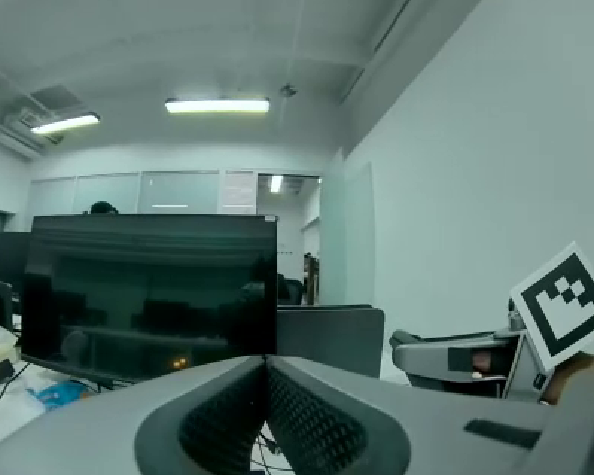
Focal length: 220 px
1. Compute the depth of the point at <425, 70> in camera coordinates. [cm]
174 cm, roughly.
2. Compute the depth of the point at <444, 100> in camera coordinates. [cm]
159 cm, roughly.
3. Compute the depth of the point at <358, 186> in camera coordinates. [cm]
312 cm, roughly.
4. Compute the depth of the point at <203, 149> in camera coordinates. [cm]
356 cm, roughly.
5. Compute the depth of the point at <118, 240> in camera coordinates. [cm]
42 cm, roughly.
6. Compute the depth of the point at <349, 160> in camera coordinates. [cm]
342 cm, roughly.
